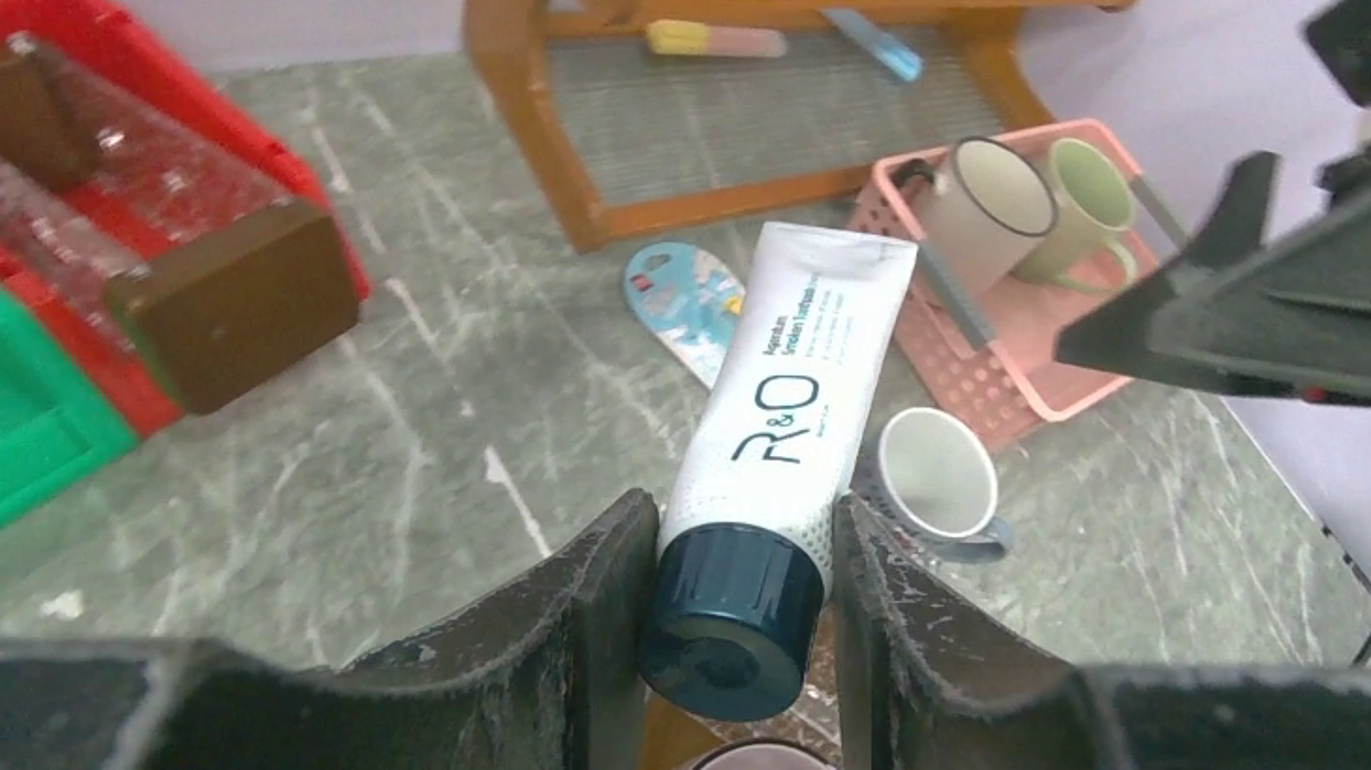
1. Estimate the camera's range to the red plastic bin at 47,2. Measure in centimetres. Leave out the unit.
35.1
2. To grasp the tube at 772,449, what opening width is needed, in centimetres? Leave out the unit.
3.0
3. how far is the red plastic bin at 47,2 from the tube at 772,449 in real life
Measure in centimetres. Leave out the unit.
42.1
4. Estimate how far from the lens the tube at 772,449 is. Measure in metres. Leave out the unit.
0.148
